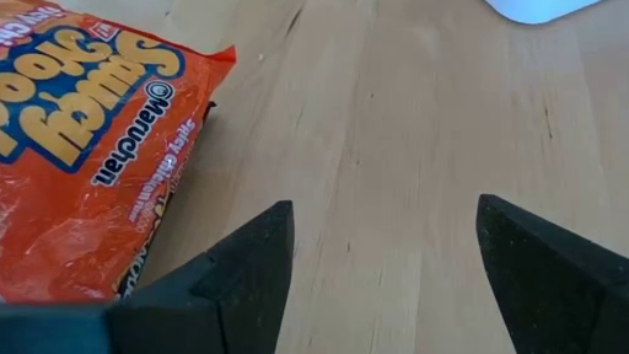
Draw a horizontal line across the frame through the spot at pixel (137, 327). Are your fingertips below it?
No.
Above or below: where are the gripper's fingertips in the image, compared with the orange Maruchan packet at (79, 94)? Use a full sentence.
The gripper's fingertips appear below the orange Maruchan packet at (79, 94) in the image.
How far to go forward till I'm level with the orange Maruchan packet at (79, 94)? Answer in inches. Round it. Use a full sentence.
Measured along the approach axis, the fingertips are short of the orange Maruchan packet at (79, 94) by 2 in.
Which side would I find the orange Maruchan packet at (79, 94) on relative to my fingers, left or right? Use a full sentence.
To center on the orange Maruchan packet at (79, 94), the arm must translate left.
